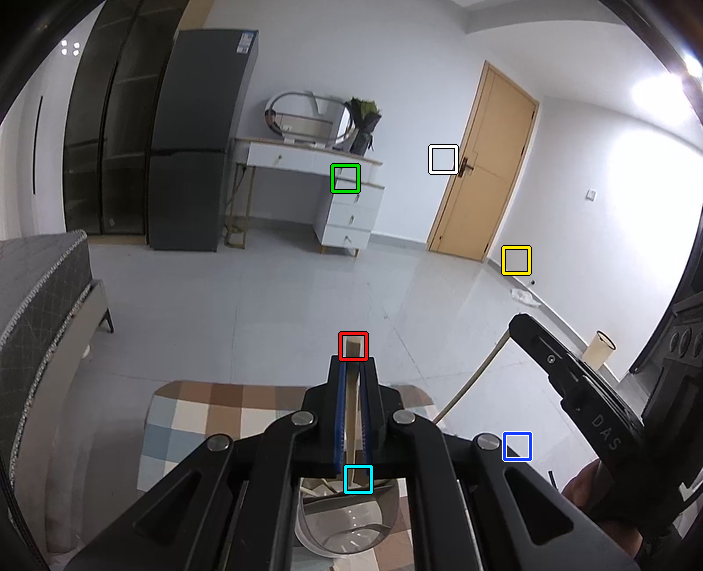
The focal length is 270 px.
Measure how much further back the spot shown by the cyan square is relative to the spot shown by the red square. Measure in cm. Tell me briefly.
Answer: By about 15.2 cm.
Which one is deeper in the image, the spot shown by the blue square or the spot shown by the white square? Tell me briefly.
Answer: It would be the spot shown by the white square.
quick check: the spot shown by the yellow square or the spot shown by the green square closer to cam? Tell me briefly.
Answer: The closer one is the spot shown by the green square.
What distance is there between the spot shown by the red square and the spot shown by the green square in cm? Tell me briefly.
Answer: ~164.4 cm
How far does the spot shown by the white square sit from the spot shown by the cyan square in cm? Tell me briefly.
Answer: About 251.6 cm, straight-line.
